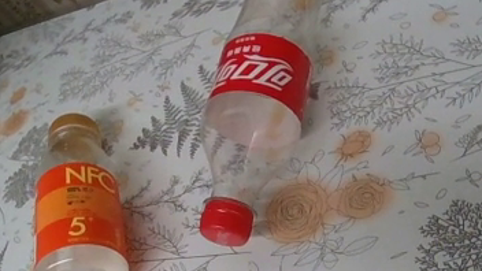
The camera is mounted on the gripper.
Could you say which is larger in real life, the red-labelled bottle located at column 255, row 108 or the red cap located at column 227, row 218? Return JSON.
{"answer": "red-labelled bottle"}
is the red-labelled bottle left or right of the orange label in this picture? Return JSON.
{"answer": "right"}
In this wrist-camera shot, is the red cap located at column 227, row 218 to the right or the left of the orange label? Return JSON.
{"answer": "right"}
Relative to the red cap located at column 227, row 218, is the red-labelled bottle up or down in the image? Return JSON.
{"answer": "up"}
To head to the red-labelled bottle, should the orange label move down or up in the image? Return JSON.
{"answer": "up"}
